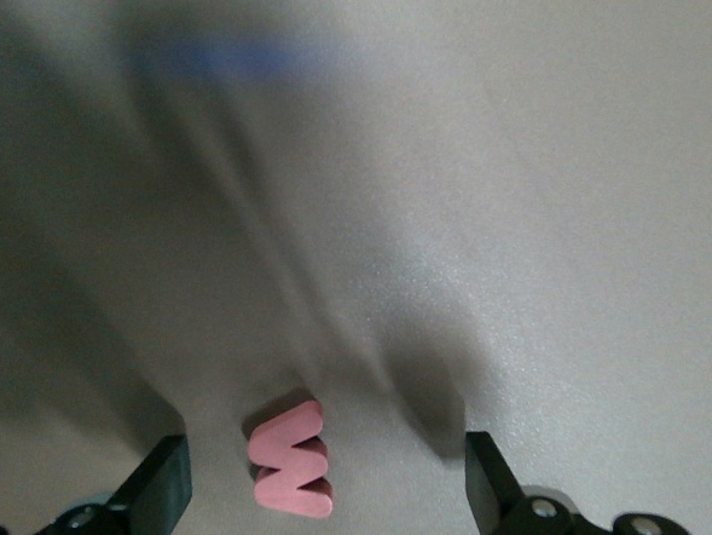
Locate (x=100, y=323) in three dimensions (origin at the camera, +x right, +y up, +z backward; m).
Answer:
(-0.080, -0.018, -0.146)

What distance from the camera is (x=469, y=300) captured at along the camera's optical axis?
0.495 ft

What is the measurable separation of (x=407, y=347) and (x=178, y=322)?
0.241ft

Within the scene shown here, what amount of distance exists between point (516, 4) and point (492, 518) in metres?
0.147

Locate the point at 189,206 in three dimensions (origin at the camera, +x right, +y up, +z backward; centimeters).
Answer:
(-5.1, 1.9, -14.4)

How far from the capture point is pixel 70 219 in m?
0.143

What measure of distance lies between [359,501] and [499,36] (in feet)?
0.512

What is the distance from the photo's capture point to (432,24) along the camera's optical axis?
0.462 ft

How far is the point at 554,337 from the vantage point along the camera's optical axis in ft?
0.504

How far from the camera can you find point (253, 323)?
0.487ft

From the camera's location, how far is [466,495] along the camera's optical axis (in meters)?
0.158

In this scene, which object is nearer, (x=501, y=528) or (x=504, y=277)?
(x=501, y=528)

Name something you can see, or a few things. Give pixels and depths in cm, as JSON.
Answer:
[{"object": "pink letter", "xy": [293, 458], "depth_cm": 14.7}]

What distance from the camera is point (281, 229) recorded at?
0.478 ft

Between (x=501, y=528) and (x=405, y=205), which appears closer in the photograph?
(x=501, y=528)

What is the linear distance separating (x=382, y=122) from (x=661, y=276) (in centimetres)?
10.5

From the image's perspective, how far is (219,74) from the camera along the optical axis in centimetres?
14.0
